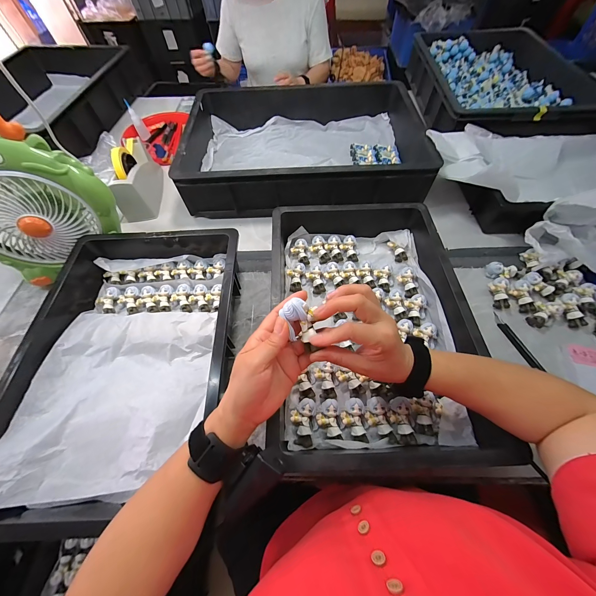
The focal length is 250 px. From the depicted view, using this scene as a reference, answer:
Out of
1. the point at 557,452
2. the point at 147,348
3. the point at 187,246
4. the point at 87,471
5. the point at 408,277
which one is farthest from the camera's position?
the point at 187,246

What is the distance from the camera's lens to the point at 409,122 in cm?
62.9

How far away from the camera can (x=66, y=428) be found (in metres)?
0.349

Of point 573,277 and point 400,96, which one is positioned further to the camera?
point 400,96

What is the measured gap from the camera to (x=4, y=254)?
452mm

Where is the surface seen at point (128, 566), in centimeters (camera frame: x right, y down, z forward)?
(-14.0, 22.2, 20.7)

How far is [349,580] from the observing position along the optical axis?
0.191 metres

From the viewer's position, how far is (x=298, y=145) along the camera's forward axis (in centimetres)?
74.0

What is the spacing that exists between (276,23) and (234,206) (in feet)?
2.577

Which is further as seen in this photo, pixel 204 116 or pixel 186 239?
pixel 204 116

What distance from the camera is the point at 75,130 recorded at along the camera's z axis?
710 mm

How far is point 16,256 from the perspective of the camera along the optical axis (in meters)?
0.465

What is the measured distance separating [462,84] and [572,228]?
58.5 centimetres

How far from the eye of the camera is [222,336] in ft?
1.219

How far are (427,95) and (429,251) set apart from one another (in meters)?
0.641

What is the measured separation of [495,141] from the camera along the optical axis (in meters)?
0.608

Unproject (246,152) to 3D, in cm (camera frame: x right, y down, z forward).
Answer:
(-15.1, -42.6, 73.2)

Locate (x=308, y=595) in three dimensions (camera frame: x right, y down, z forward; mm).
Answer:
(8, 228, 192)

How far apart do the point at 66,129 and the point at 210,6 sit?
1426 millimetres

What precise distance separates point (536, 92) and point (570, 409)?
870 millimetres

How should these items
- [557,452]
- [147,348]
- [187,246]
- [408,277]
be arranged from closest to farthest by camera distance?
[557,452]
[147,348]
[408,277]
[187,246]

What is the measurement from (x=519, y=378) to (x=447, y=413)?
0.419ft

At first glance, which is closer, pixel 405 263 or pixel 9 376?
pixel 9 376
